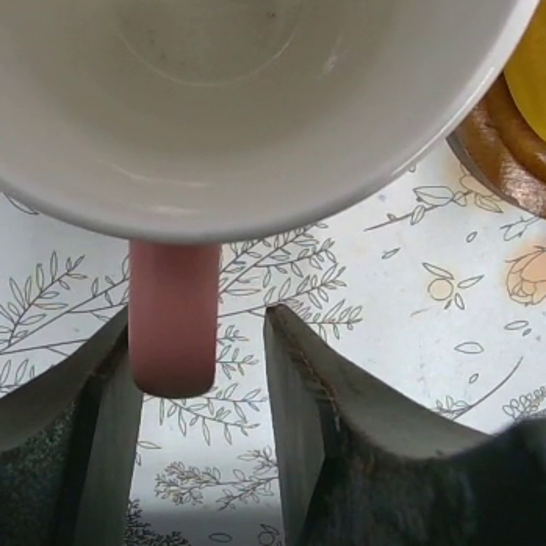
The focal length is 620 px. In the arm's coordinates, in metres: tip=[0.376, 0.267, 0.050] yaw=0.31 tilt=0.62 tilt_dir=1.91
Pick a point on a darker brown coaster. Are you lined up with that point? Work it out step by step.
Darker brown coaster: at (518, 165)
Spot straight below the gripper: (211, 268)
Gap right in the picture: about 0.088 m
Gap up in the picture: about 0.033 m
Picture right, in the arm's axes = (cos(yaw), sin(yaw)) = (cos(0.31), sin(0.31)) = (0.952, 0.305)
Picture up, in the arm's axes = (-sin(yaw), cos(yaw)) = (-0.305, 0.952)
Move = gap right * picture right + gap up * picture up = 0.088 * (0.952, 0.305) + 0.033 * (-0.305, 0.952) = (0.074, 0.058) m
New position = tip + move = (0.376, 0.267) + (0.074, 0.058) = (0.450, 0.325) m
Distance to move = sqrt(0.074^2 + 0.058^2) = 0.094 m
Lined up (within 0.02 m)? 0.094 >= 0.02, so no
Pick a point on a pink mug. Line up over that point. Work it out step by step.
Pink mug: at (180, 16)
Spot straight below the gripper: (211, 268)
Gap right in the picture: about -0.006 m
Gap up in the picture: about 0.071 m
Picture right, in the arm's axes = (cos(yaw), sin(yaw)) = (cos(0.31), sin(0.31)) = (0.952, 0.305)
Picture up, in the arm's axes = (-sin(yaw), cos(yaw)) = (-0.305, 0.952)
Move = gap right * picture right + gap up * picture up = -0.006 * (0.952, 0.305) + 0.071 * (-0.305, 0.952) = (-0.027, 0.066) m
New position = tip + move = (0.376, 0.267) + (-0.027, 0.066) = (0.349, 0.333) m
Distance to move = sqrt((-0.027)^2 + 0.066^2) = 0.071 m
Lined up before moving (within 0.02 m)? 0.071 >= 0.02, so no
